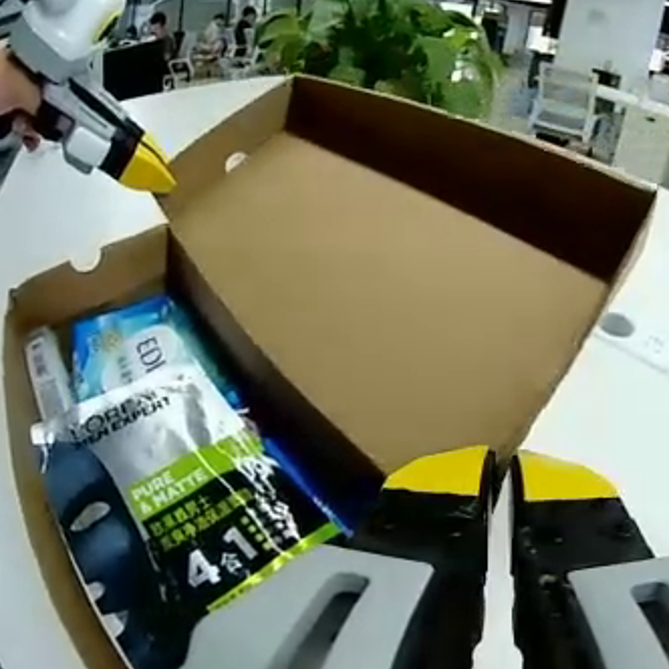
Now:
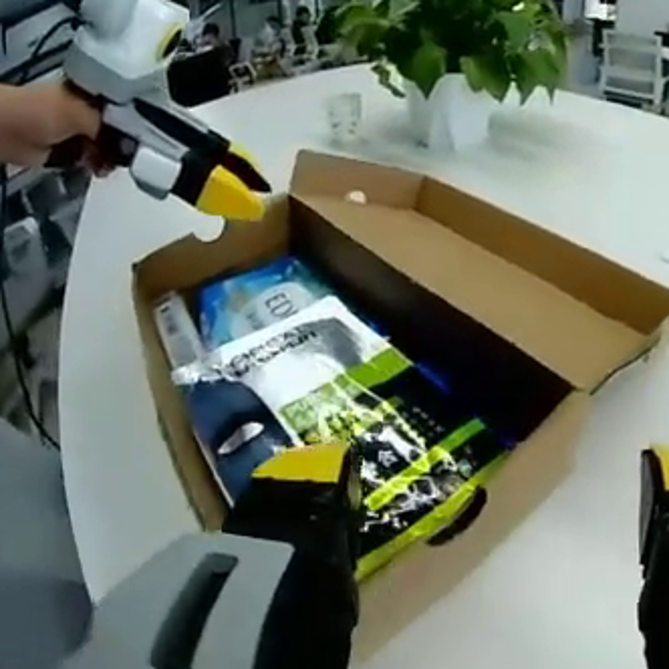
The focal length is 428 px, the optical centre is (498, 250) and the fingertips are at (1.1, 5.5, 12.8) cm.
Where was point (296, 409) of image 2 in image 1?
[143, 492]
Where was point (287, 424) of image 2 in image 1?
[133, 508]
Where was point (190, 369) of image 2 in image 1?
[48, 427]
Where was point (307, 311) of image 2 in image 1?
[169, 369]
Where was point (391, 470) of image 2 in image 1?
[234, 578]
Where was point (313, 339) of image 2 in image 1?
[166, 407]
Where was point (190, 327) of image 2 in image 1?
[59, 370]
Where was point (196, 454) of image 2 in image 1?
[51, 527]
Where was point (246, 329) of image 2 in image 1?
[115, 377]
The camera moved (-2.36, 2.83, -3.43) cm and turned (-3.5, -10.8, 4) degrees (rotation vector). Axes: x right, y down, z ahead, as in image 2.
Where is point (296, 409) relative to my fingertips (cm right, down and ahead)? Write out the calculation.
In image 1: (143, 492)
Lens distortion: too large to triangulate
Estimated depth ≈ 17.7 cm
Right of the camera ≈ -9.6 cm
Down from the camera ≈ 7.6 cm
Offset = (right, down, depth) - fingertips = (-9.6, 7.6, 17.7) - (1.1, 5.5, 12.8) = (-10.7, 2.1, 4.9) cm
Would the fingertips close on that exact spot? no
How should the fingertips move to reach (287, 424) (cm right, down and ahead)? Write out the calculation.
In image 1: (133, 508)
Lens distortion: too large to triangulate
Estimated depth ≈ 16.8 cm
Right of the camera ≈ -9.7 cm
Down from the camera ≈ 8.0 cm
Offset = (right, down, depth) - fingertips = (-9.7, 8.0, 16.8) - (1.1, 5.5, 12.8) = (-10.8, 2.5, 4.0) cm
Would the fingertips close on that exact spot? no
